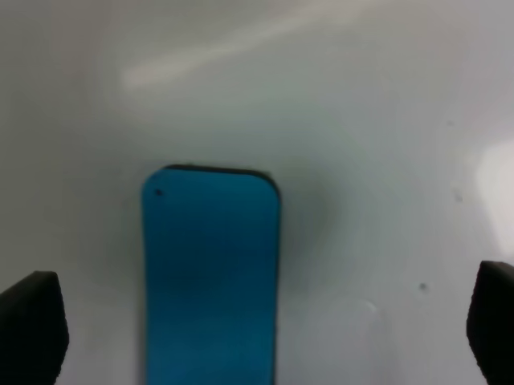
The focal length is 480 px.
do i go right to grab the eraser? (yes/no)
Answer:
No
How much more must the gripper move forward for its fingers to be level with the eraser? In cm, please.
Answer:
6.2 centimeters
